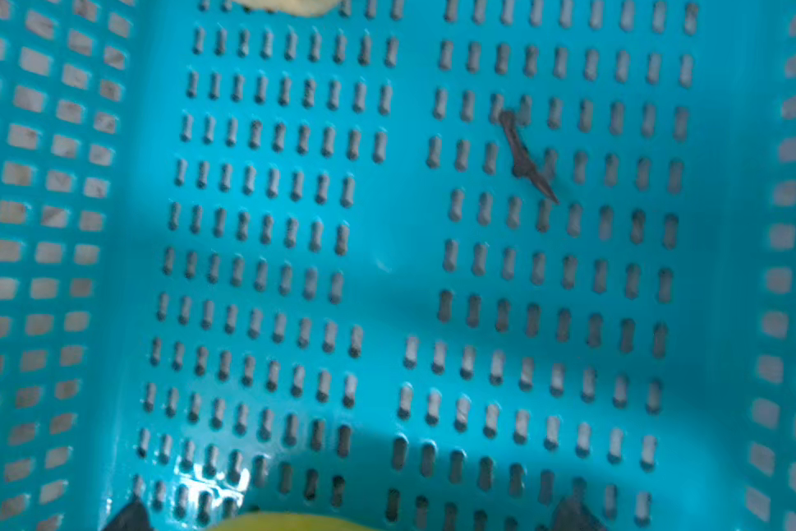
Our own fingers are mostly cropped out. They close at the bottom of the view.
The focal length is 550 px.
[INFO] jaw tips to the teal basket at 97,237 forward along the gripper's pointing direction (millimetres): 105
[INFO] lateral correction for the teal basket at 97,237 (millimetres): 85 to the left
